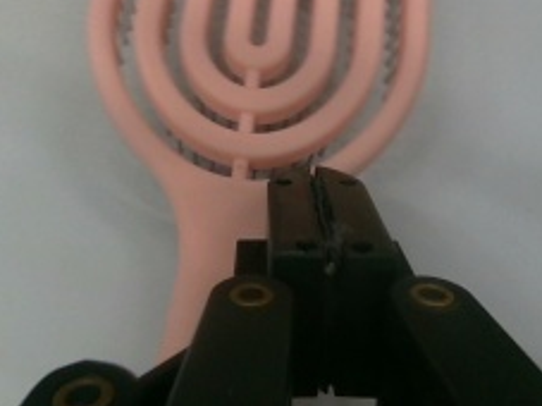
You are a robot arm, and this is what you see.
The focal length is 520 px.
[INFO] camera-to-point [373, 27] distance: 9.3 cm.
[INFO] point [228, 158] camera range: 9.1 cm.
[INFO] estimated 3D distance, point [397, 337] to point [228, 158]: 4.1 cm.
